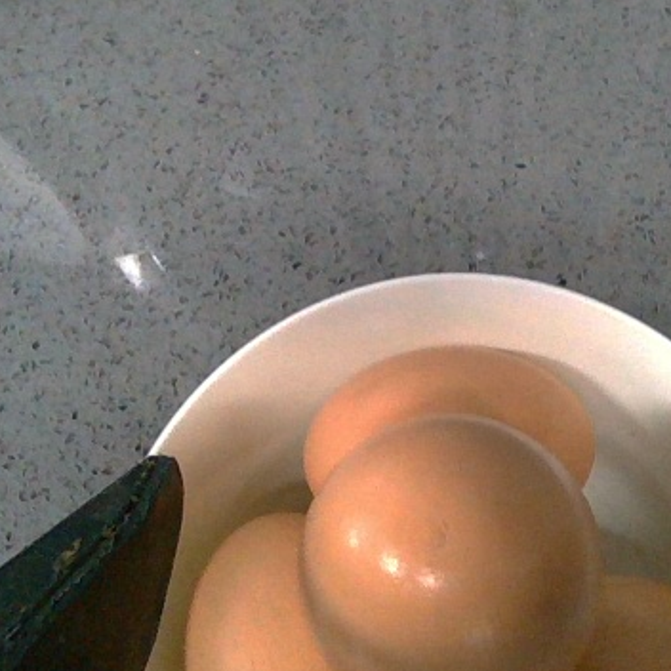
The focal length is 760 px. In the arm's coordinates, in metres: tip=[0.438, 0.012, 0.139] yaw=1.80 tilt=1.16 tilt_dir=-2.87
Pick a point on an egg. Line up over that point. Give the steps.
Egg: pixel (450, 565)
Spot straight below the gripper: (476, 482)
Error right in the picture ≈ -0.003 m
Error up in the picture ≈ -0.013 m
Picture right, in the arm's axes = (cos(yaw), sin(yaw)) = (cos(1.80), sin(1.80)) = (-0.227, 0.974)
Picture up, in the arm's axes = (-sin(yaw), cos(yaw)) = (-0.974, -0.227)
Move = error right · picture right + error up · picture up = -0.003 · (-0.227, 0.974) + (-0.013) · (-0.974, -0.227) = (0.013, 0.000) m
Target = tip + move = (0.438, 0.012) + (0.013, 0.000) = (0.451, 0.012) m
Length of the move = √(0.013² + 0.000²) = 0.013 m
Lined up before the move (within 0.02 m)? 0.013 < 0.02, so yes
